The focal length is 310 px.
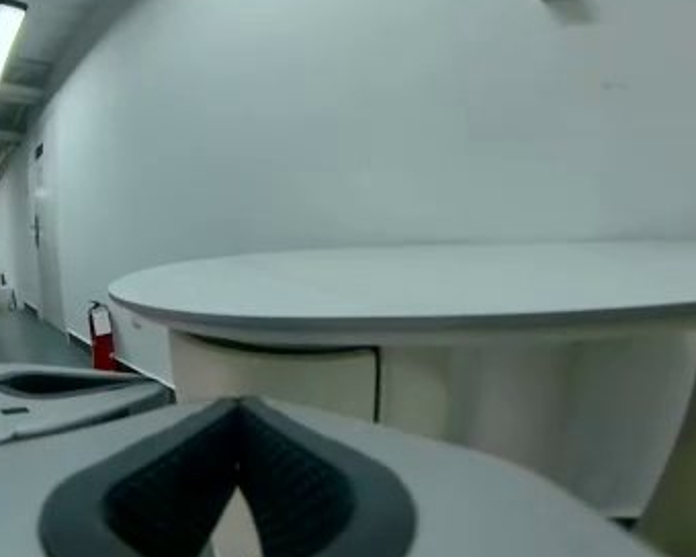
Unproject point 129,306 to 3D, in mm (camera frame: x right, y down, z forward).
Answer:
(-199, 32, 240)

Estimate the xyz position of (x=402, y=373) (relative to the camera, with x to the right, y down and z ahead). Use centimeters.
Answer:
(5.8, 9.7, 32.9)

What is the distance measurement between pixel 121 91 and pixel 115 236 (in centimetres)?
81.2

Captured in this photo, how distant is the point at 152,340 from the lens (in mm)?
1271

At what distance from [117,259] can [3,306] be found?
407.3cm

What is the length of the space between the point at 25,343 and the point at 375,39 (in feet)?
10.305

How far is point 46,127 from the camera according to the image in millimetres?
1658

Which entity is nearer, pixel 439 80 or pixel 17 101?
pixel 439 80

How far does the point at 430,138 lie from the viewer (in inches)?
27.58

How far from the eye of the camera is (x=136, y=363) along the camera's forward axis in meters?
1.374

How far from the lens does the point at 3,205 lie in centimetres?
273.7

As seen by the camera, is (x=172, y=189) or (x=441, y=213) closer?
(x=441, y=213)

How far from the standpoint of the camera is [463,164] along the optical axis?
68.7 centimetres

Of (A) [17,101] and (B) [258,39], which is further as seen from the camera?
(A) [17,101]

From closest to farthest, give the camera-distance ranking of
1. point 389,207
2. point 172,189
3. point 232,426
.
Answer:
point 232,426
point 389,207
point 172,189

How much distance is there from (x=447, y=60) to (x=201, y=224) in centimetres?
92.7

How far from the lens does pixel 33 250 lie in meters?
2.059

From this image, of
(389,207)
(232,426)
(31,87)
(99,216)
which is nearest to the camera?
(232,426)

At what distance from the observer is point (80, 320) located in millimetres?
1666

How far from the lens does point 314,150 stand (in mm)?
812

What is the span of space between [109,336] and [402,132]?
172.2 centimetres

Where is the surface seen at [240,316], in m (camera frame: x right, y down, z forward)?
(-0.074, 0.028, 0.208)

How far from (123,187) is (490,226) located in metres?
1.543
